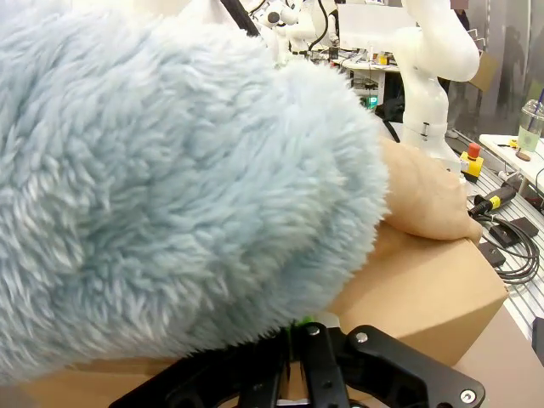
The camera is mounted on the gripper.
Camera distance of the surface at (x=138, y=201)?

2.6 inches

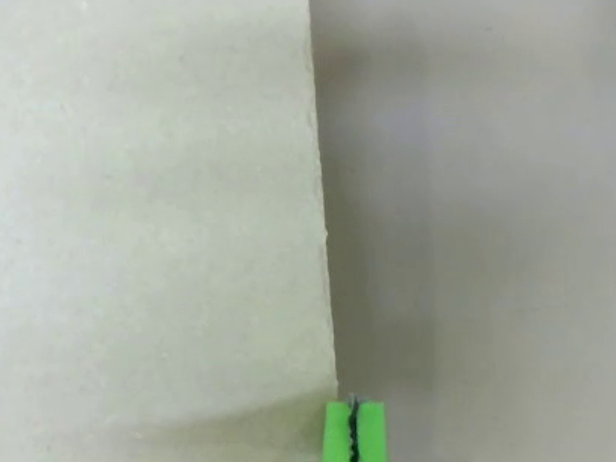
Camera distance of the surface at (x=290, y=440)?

5.6 inches

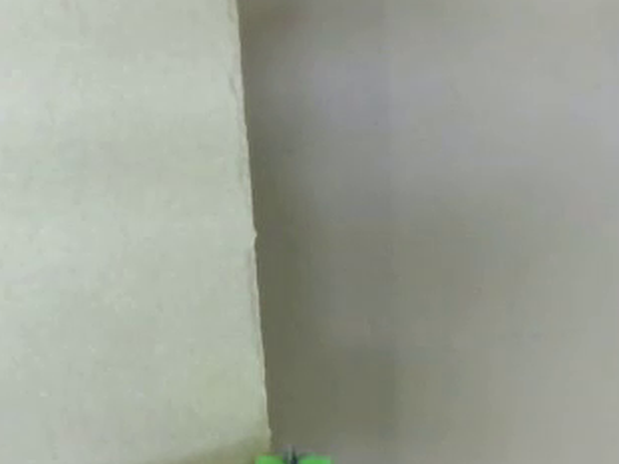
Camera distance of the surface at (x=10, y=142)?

5.0 inches

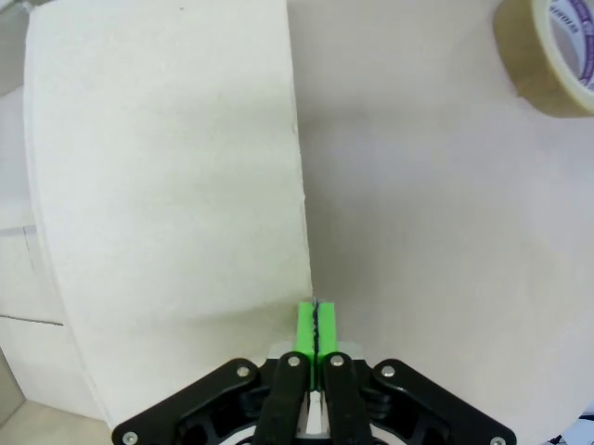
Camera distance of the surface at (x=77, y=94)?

4.7 inches

